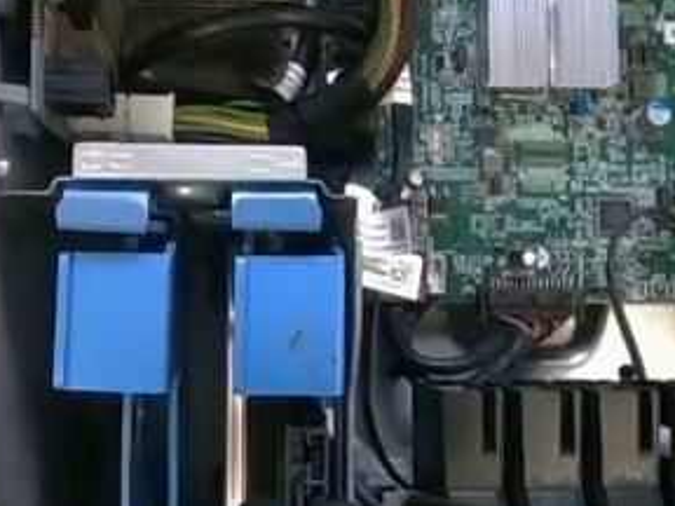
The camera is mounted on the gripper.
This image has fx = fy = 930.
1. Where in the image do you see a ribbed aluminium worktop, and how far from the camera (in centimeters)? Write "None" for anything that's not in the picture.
None
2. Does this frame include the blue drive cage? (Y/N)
Y
